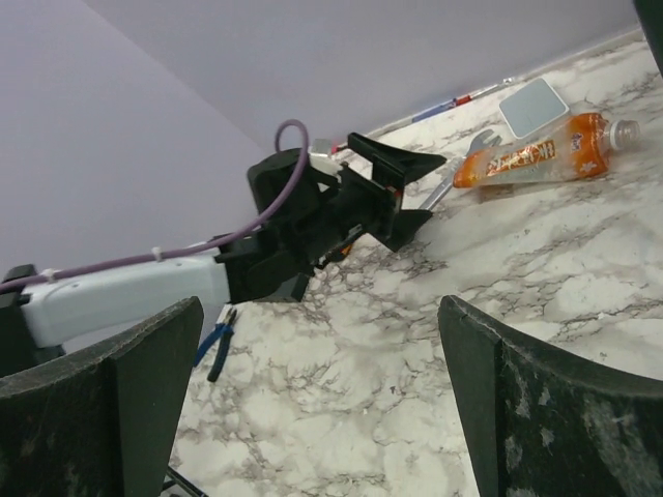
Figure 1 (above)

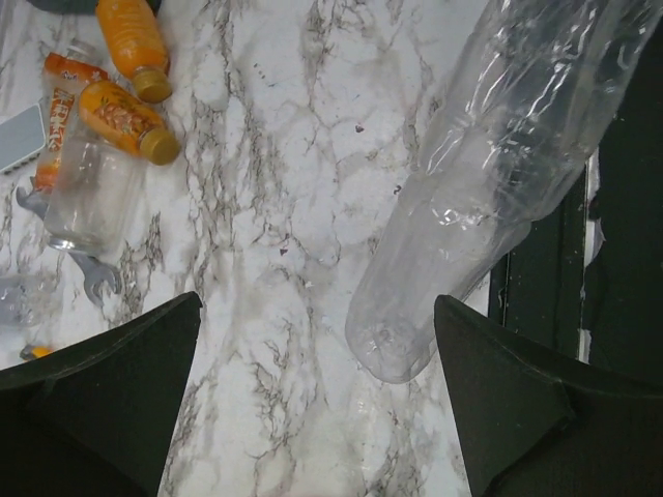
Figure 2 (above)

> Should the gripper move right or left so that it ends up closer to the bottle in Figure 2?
Right
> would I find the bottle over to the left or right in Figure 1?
Right
